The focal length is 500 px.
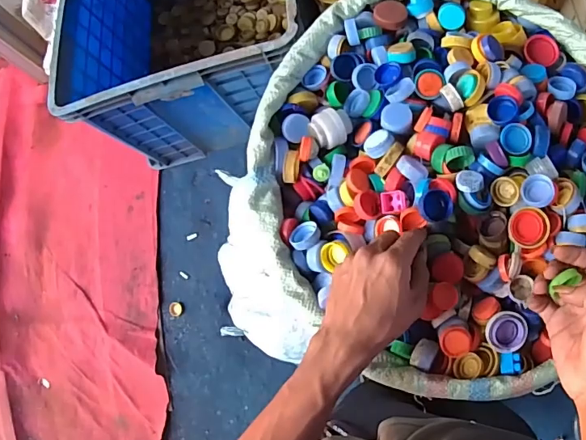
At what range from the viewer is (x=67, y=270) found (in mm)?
1564

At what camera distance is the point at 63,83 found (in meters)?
0.729

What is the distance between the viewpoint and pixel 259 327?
923mm

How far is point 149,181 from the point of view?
1.514 metres

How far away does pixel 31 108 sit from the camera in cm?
168.8

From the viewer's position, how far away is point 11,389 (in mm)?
1592

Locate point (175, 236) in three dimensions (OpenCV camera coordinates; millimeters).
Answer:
(-364, 46, 1505)

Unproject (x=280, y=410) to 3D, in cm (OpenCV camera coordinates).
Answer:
(-1.4, 15.4, 38.7)

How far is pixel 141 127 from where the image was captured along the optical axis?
84.3cm

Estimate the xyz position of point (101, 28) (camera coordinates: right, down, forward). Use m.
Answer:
(-0.389, -0.368, 0.872)

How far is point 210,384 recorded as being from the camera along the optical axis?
4.689ft

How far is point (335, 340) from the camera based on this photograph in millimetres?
394
